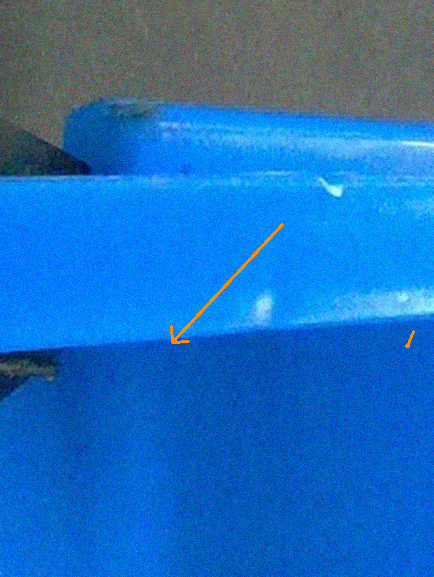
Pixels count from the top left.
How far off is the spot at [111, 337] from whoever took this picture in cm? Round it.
8 centimetres
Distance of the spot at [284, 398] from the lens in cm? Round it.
27 centimetres
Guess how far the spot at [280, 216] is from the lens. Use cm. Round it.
8 centimetres
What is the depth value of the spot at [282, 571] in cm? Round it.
28 centimetres
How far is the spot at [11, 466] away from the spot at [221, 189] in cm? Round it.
18 centimetres
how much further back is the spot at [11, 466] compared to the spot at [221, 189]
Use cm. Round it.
16 centimetres
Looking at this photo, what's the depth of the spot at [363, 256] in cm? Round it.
9 centimetres
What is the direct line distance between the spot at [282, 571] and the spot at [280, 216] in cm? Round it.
22 centimetres
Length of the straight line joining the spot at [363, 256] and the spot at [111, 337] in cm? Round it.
3 centimetres
